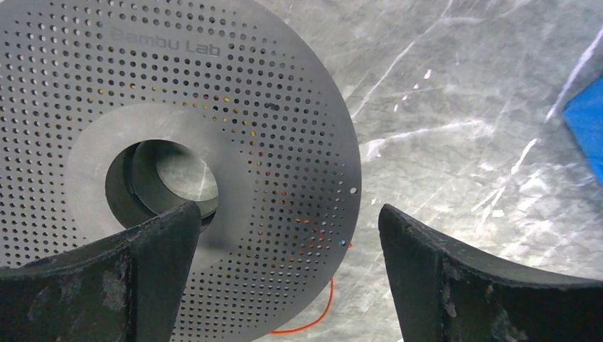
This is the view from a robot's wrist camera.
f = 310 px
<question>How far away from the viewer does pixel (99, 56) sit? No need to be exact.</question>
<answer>Approximately 13 cm</answer>
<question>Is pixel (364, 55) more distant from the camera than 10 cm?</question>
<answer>Yes</answer>
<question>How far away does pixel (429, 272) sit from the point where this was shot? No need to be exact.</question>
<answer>Approximately 9 cm</answer>
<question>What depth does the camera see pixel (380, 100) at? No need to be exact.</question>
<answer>Approximately 21 cm</answer>
